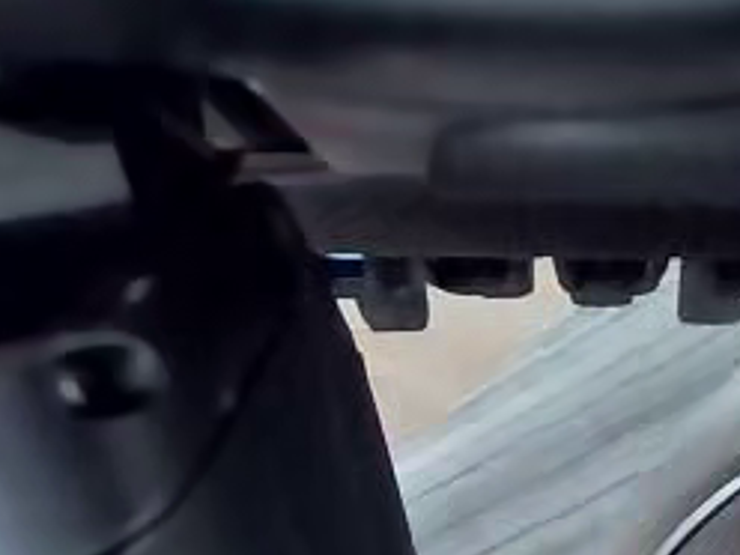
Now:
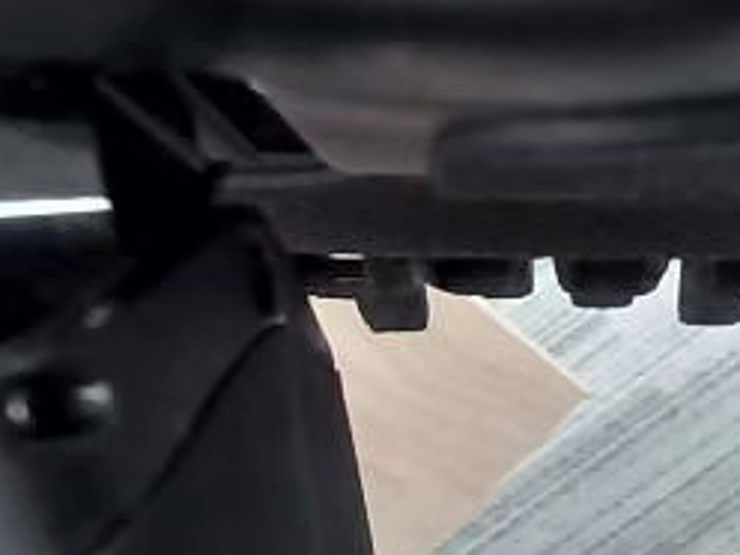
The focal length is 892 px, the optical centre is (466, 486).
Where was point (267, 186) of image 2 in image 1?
on the gripper
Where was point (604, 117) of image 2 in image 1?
on the gripper
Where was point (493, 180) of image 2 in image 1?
on the gripper
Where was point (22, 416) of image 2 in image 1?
on the gripper
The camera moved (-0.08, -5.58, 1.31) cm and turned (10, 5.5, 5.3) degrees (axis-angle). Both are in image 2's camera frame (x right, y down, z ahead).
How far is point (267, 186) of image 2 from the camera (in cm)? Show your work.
Match in image 1: it moves with the camera, so can't triangulate
Depth by eye ≈ 6.9 cm
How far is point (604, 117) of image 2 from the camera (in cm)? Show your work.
Match in image 1: it moves with the camera, so can't triangulate
Depth by eye ≈ 5.4 cm
